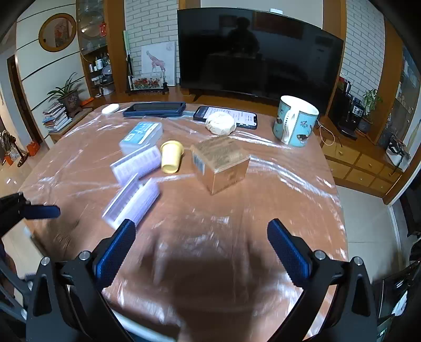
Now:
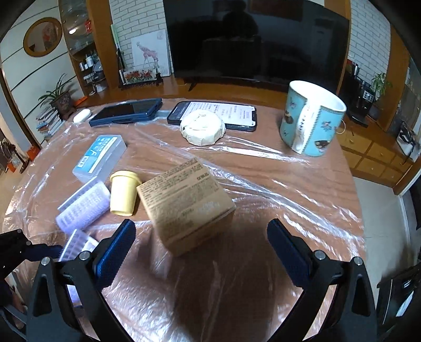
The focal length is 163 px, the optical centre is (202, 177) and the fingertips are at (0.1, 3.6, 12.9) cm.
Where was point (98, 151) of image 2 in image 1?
[143, 131]
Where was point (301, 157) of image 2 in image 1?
[288, 146]
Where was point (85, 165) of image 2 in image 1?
[133, 139]
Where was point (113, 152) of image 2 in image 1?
[156, 132]
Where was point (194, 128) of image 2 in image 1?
[217, 122]
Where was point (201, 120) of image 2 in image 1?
[221, 118]
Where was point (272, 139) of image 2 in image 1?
[268, 134]
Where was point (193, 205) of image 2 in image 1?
[228, 153]
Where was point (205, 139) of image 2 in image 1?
[224, 130]
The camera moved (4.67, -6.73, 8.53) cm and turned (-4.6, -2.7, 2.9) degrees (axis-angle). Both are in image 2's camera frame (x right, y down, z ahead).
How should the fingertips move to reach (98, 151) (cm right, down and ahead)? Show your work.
In image 1: (143, 131)
Lens distortion: too large to triangulate
Depth ≈ 19.6 cm
Right of the camera ≈ -14.9 cm
Down from the camera ≈ -3.7 cm
From the fingertips = (right, down, depth) − fingertips = (-14.9, -3.7, 19.6) − (0.1, 3.6, 12.9) = (-15.0, -7.3, 6.7) cm
Is that point where the fingertips would close? no
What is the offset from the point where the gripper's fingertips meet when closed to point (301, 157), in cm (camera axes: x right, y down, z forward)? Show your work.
In image 1: (288, 146)
Lens distortion: too large to triangulate
Depth ≈ 19.4 cm
Right of the camera ≈ 13.8 cm
Down from the camera ≈ -2.7 cm
From the fingertips = (right, down, depth) − fingertips = (13.8, -2.7, 19.4) − (0.1, 3.6, 12.9) = (13.7, -6.3, 6.5) cm
Is that point where the fingertips would close? no
